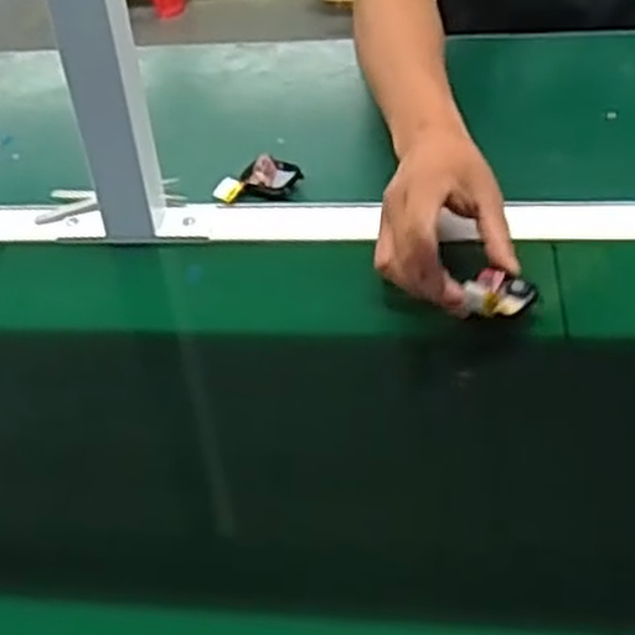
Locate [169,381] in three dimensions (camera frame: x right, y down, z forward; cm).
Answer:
(-12.2, 5.3, 76.3)

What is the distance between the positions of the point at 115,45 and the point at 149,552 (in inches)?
16.04

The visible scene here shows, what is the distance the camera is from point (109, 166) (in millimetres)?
651

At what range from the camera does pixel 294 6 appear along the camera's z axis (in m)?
2.724

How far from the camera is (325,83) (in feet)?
2.843

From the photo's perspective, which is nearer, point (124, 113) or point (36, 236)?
point (124, 113)

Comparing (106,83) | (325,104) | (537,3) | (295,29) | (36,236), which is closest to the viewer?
(106,83)

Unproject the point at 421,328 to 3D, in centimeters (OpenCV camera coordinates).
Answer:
(7.1, 0.7, 64.5)

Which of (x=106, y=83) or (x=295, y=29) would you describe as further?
(x=295, y=29)

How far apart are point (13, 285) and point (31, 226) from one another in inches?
2.34

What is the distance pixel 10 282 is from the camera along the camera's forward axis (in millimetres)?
677

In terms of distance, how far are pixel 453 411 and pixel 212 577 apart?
264mm

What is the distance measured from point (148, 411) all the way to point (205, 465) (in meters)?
0.066

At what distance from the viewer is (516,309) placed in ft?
1.935

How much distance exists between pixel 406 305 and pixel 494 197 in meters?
0.092

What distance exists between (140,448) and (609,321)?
382mm

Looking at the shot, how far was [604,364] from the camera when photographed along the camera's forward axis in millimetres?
617

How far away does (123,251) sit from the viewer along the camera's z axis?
2.305ft

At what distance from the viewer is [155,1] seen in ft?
9.168

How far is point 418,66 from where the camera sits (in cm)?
70.2

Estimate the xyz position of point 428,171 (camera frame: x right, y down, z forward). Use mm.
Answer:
(71, -93, 600)

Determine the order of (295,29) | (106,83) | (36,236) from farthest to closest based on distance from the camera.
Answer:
(295,29)
(36,236)
(106,83)

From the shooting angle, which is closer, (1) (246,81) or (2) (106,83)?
(2) (106,83)
